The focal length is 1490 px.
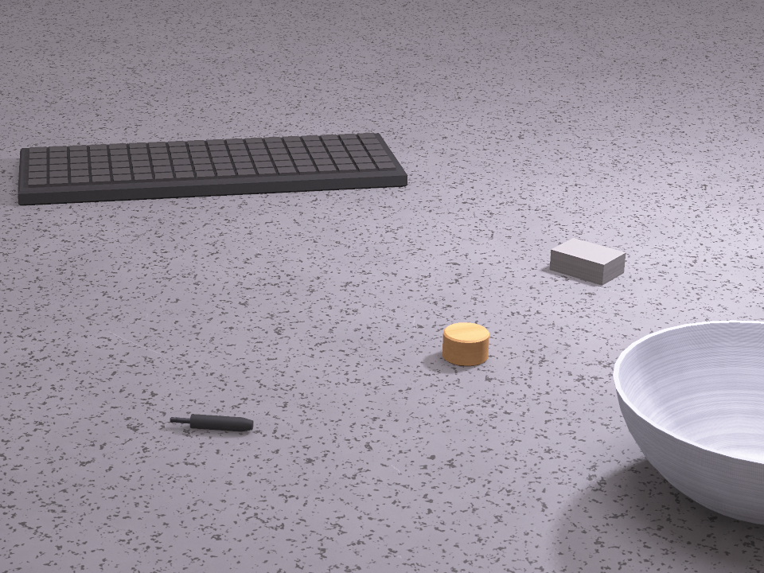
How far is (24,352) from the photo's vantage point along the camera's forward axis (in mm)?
1067

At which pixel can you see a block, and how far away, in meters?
[587,261], 1.202 meters

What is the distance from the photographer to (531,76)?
178.5 cm

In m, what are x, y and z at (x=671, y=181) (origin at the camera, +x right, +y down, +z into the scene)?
(0.279, -0.101, 1.439)

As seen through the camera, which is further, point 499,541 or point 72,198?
point 72,198

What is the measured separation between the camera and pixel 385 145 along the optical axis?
148.2 cm

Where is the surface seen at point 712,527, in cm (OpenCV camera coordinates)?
(19.3, 14.1, 87.1)

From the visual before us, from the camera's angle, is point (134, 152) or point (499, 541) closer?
point (499, 541)

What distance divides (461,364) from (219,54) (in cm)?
90.4

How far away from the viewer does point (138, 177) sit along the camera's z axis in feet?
4.49

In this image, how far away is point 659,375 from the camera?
952mm

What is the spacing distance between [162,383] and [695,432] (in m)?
0.36

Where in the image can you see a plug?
(216, 422)

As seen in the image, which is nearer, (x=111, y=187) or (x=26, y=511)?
(x=26, y=511)

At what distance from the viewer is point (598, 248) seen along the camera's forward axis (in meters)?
1.23

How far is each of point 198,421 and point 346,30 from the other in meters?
1.11

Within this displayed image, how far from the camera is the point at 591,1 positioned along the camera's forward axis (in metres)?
2.17

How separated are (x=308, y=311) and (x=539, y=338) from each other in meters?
0.18

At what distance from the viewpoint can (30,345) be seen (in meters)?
1.08
